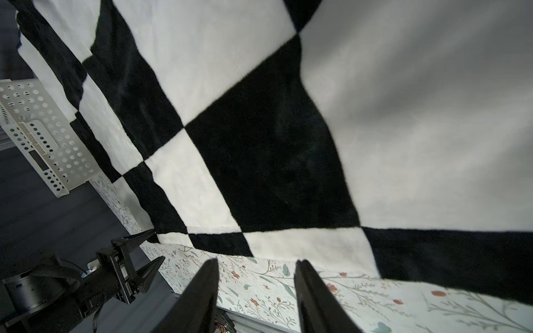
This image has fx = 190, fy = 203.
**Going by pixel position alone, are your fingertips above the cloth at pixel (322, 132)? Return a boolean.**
false

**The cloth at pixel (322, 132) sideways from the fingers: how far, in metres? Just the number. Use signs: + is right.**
0.043

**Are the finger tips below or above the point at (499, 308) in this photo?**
above

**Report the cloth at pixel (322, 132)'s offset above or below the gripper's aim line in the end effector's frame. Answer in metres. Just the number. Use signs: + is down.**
-0.048

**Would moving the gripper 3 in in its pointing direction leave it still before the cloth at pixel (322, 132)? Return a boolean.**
false

